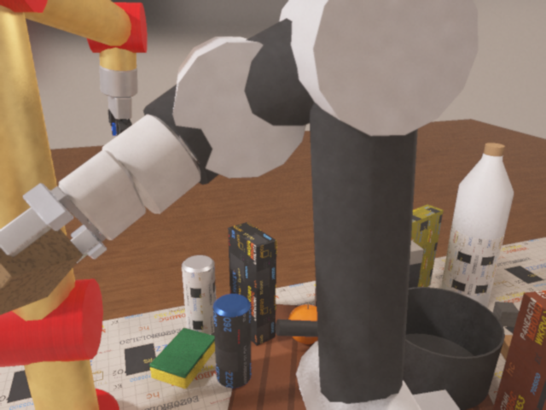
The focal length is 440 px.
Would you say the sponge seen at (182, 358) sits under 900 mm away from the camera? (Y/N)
Y.
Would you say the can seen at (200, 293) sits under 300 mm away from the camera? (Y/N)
N.
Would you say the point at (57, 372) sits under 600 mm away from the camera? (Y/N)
Y.
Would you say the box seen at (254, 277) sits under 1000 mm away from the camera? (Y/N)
Y.
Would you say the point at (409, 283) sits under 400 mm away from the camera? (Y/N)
N.
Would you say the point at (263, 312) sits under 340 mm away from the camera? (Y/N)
N.
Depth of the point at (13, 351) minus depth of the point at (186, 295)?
-276 mm.
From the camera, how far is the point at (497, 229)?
768 mm.
